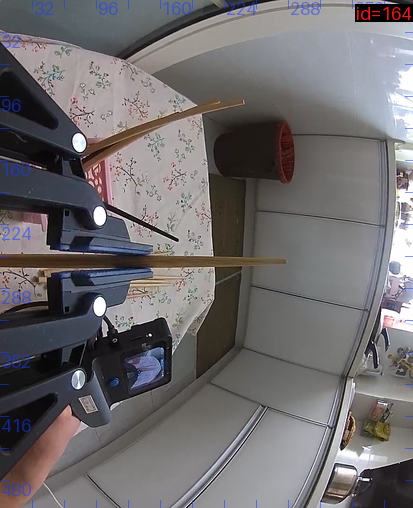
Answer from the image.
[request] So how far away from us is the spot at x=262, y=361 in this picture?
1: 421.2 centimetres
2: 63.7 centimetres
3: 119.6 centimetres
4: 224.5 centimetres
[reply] 3
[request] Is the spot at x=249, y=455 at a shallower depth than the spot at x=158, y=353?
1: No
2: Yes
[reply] 1
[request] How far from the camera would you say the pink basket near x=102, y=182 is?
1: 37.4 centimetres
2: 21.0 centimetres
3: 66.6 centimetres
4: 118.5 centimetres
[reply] 2
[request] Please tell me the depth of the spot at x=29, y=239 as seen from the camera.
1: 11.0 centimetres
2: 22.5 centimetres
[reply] 2
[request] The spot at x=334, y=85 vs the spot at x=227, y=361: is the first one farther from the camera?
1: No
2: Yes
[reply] 1
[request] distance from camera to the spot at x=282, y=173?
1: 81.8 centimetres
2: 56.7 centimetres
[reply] 1
